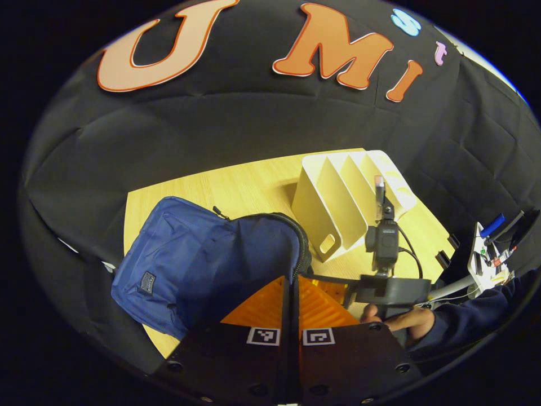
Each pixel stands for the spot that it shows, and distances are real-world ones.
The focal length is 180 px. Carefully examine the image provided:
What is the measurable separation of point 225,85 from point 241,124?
157 millimetres

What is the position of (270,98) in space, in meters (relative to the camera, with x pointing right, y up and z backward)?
(-0.008, 0.324, -0.420)

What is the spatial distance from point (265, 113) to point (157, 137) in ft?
1.035

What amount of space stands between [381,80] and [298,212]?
24.79 inches

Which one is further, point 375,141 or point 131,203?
point 375,141

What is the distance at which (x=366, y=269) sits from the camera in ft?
1.438

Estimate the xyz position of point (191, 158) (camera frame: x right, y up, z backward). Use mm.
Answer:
(-253, 161, -521)

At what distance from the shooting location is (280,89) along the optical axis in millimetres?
397

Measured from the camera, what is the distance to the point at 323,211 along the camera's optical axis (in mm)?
396

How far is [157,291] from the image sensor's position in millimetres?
260

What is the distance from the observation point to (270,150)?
2.102ft

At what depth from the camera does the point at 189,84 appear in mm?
295

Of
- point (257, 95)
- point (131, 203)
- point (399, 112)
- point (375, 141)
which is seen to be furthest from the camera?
point (375, 141)

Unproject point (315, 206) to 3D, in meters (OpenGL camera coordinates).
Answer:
(0.108, -0.010, -0.424)

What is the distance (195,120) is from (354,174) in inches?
18.52

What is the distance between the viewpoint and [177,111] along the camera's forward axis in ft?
1.154

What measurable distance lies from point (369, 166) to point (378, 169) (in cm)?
3.3

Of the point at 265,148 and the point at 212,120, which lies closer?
the point at 212,120

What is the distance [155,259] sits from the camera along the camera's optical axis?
0.301 metres

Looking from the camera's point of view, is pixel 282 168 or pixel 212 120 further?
pixel 282 168

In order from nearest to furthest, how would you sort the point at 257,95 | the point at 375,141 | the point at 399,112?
the point at 257,95, the point at 399,112, the point at 375,141

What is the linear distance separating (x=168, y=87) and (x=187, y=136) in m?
0.185

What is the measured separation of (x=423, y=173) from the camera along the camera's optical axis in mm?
942
